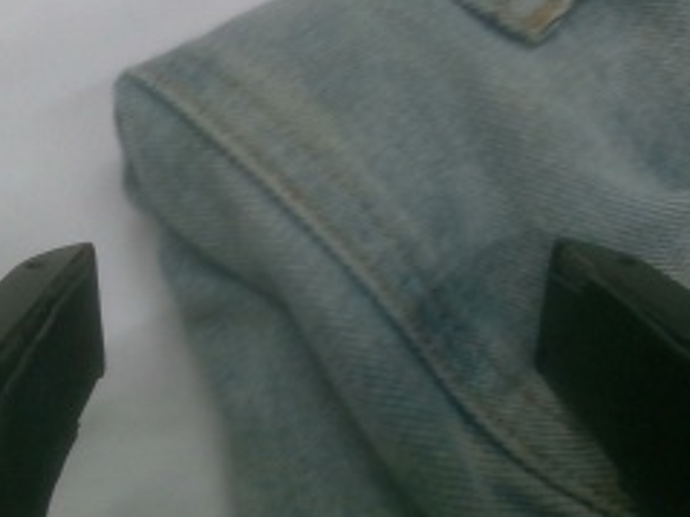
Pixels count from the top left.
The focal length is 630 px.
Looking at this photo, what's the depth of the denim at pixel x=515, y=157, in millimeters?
About 87 mm.

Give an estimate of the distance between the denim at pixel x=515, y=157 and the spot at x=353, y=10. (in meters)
I'd say 0.033 m.

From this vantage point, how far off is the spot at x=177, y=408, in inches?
It's about 4.5 in away.

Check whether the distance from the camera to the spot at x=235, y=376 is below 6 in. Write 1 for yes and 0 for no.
1

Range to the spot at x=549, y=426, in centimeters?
7.9 cm or so.

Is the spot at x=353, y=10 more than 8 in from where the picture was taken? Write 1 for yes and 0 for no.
0

